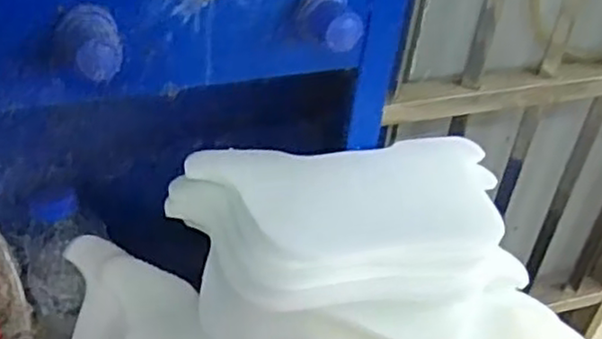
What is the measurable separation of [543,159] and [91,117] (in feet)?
2.042

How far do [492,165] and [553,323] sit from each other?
1.194 ft

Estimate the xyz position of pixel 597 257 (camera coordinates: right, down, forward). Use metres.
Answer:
(0.437, 0.133, 1.065)

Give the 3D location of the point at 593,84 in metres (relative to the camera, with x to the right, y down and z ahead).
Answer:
(0.332, -0.096, 0.837)

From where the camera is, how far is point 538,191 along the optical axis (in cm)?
96.8

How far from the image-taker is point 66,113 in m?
0.548

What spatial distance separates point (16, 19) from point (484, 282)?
1.217ft

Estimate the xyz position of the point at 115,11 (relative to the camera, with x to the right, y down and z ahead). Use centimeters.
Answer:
(-11.6, -9.9, 42.9)

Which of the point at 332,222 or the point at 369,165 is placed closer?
the point at 332,222

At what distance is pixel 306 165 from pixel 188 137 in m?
0.140

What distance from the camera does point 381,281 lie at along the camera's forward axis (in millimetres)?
469

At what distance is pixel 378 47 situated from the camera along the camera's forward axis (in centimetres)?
53.4

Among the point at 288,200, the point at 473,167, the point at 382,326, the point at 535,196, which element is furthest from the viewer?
the point at 535,196

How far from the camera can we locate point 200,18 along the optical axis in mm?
458

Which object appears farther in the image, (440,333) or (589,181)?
(589,181)

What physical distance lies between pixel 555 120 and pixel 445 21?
0.856 feet

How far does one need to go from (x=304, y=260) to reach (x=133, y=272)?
169 millimetres

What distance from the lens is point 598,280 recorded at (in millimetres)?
1073

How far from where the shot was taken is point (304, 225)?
1.645ft

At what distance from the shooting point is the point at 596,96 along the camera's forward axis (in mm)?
870

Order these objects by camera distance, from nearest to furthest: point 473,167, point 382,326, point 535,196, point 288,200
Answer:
point 382,326 → point 288,200 → point 473,167 → point 535,196

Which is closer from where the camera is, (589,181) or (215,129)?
(215,129)

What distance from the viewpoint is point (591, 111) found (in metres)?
0.887
